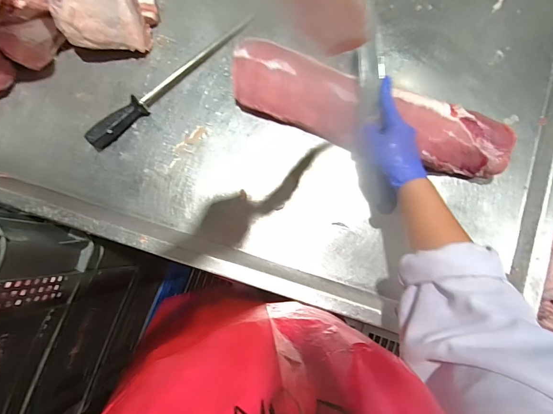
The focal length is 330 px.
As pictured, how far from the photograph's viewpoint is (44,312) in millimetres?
638

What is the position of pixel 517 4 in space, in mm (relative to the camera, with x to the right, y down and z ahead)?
(468, -393, 619)

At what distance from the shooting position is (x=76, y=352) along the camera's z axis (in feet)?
2.663

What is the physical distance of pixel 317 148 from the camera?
2.044 ft

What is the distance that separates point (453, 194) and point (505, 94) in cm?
22.4

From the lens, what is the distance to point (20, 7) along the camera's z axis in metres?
0.579

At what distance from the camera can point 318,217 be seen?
61.5 cm

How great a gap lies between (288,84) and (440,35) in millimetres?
329

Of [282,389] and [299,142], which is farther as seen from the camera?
[299,142]

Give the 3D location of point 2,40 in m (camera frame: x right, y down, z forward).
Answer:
(-0.503, -0.308, 0.639)

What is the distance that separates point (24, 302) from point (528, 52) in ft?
3.342

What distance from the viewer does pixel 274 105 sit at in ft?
1.999

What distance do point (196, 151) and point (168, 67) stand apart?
0.183 m

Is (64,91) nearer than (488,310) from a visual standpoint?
No

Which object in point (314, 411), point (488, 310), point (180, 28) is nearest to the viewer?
point (314, 411)

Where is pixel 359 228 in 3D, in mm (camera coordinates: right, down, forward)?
(152, 39, 595)

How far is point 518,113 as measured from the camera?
0.598m

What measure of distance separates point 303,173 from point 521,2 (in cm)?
54.1

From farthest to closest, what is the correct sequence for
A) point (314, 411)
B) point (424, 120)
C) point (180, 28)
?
point (180, 28)
point (424, 120)
point (314, 411)

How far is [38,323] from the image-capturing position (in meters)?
0.634

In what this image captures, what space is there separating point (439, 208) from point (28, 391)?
800 mm

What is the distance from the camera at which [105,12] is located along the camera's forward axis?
0.602m

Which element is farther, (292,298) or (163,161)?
(163,161)
